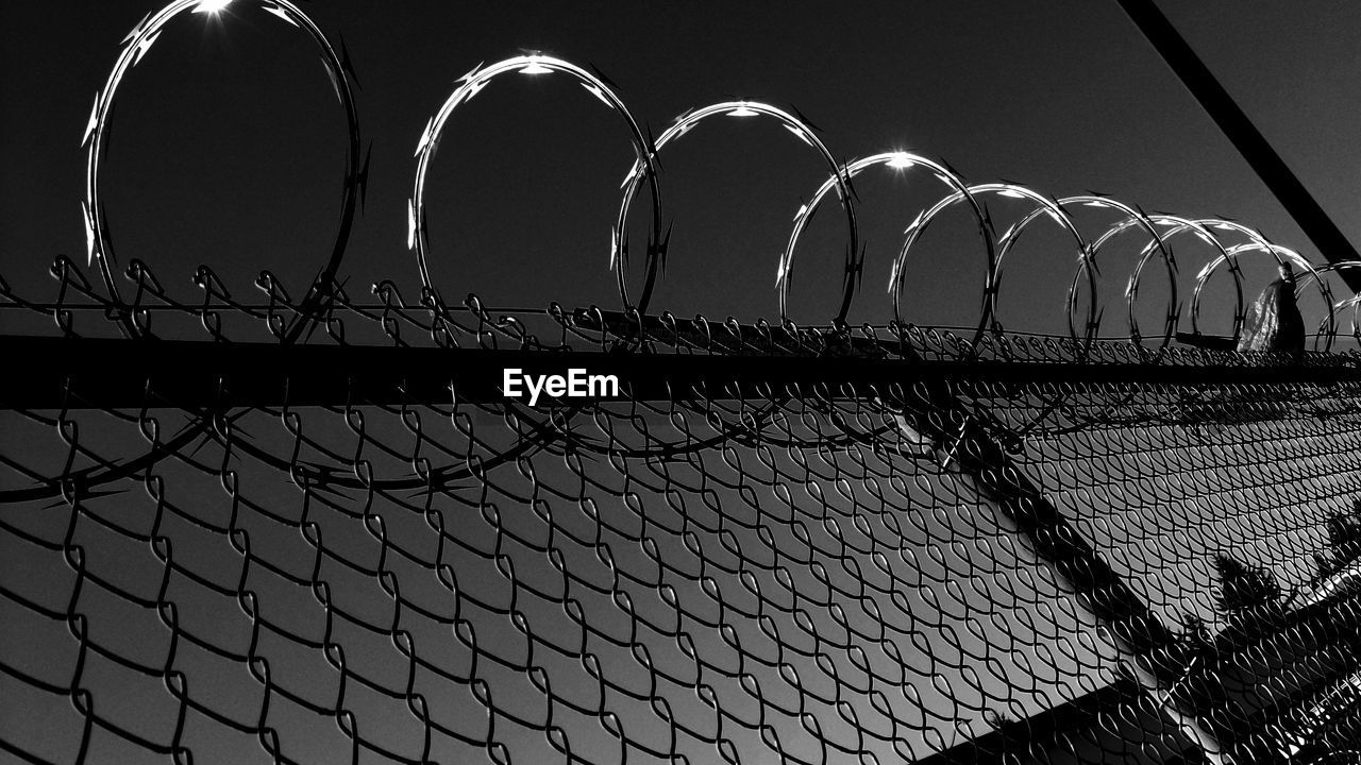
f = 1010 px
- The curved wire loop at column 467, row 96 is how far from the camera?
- ~121.8 cm
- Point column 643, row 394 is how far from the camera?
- ~105.6 cm
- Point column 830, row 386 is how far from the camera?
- ~120.3 cm
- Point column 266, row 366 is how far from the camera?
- ~84.6 cm
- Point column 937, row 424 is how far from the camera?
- ~126.6 cm
